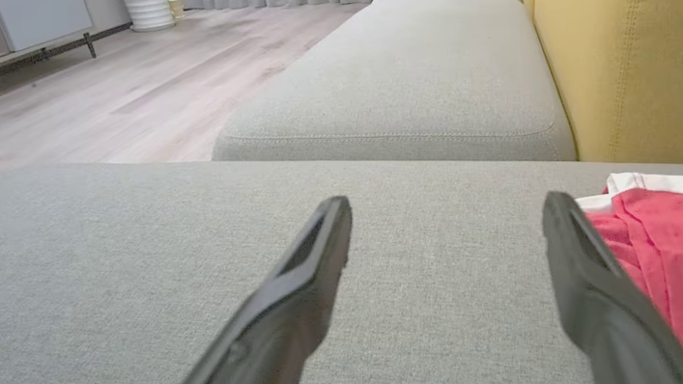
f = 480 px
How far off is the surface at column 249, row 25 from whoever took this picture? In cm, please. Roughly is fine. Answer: 334 cm
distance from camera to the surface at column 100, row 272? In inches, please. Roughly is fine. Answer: 16 in
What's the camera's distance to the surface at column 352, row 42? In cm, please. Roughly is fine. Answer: 103 cm
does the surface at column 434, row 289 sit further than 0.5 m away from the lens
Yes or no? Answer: No
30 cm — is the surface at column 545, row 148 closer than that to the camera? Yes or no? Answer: No
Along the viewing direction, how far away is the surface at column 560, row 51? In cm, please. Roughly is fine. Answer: 82 cm
